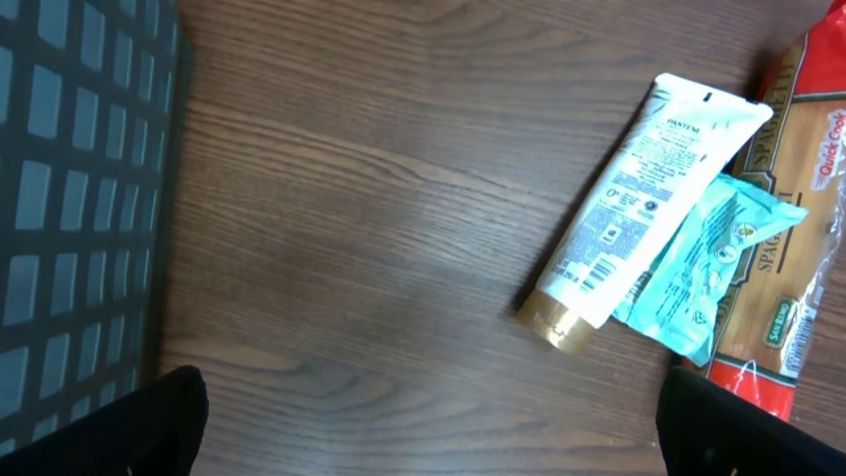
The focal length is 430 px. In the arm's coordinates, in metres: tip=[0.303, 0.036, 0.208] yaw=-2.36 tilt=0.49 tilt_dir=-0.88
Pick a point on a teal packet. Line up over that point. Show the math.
Teal packet: at (738, 216)
Going straight down, the gripper lands at: (408, 295)
Offset right in the image: about 0.214 m
Offset up in the image: about 0.057 m
Image right, in the arm's axes = (cos(yaw), sin(yaw)) = (cos(-2.36), sin(-2.36)) = (-0.710, -0.704)
Image up, in the arm's axes = (-sin(yaw), cos(yaw)) = (0.704, -0.710)
Move = offset right * image right + offset up * image up = 0.214 * (-0.710, -0.704) + 0.057 * (0.704, -0.710) = (-0.112, -0.191) m
New position = tip + move = (0.303, 0.036) + (-0.112, -0.191) = (0.191, -0.155) m
Distance to move = sqrt((-0.112)^2 + (-0.191)^2) = 0.221 m
Already lined up (within 0.02 m)? 0.221 >= 0.02, so no
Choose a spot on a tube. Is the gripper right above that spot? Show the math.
Tube: at (697, 120)
Going straight down, the gripper lands at: (408, 295)
Offset right in the image: about 0.194 m
Offset up in the image: about 0.122 m
Image right, in the arm's axes = (cos(yaw), sin(yaw)) = (cos(-2.36), sin(-2.36)) = (-0.710, -0.704)
Image up, in the arm's axes = (-sin(yaw), cos(yaw)) = (0.704, -0.710)
Move = offset right * image right + offset up * image up = 0.194 * (-0.710, -0.704) + 0.122 * (0.704, -0.710) = (-0.052, -0.223) m
New position = tip + move = (0.303, 0.036) + (-0.052, -0.223) = (0.251, -0.187) m
Distance to move = sqrt((-0.052)^2 + (-0.223)^2) = 0.229 m
Lined up (within 0.02 m)? 0.229 >= 0.02, so no
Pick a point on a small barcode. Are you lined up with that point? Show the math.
Small barcode: at (600, 271)
Going straight down, the gripper lands at: (408, 295)
Offset right in the image: about 0.122 m
Offset up in the image: about 0.020 m
Image right, in the arm's axes = (cos(yaw), sin(yaw)) = (cos(-2.36), sin(-2.36)) = (-0.710, -0.704)
Image up, in the arm's axes = (-sin(yaw), cos(yaw)) = (0.704, -0.710)
Move = offset right * image right + offset up * image up = 0.122 * (-0.710, -0.704) + 0.020 * (0.704, -0.710) = (-0.073, -0.100) m
New position = tip + move = (0.303, 0.036) + (-0.073, -0.100) = (0.230, -0.064) m
Distance to move = sqrt((-0.073)^2 + (-0.100)^2) = 0.124 m
Lined up (within 0.02 m)? 0.124 >= 0.02, so no
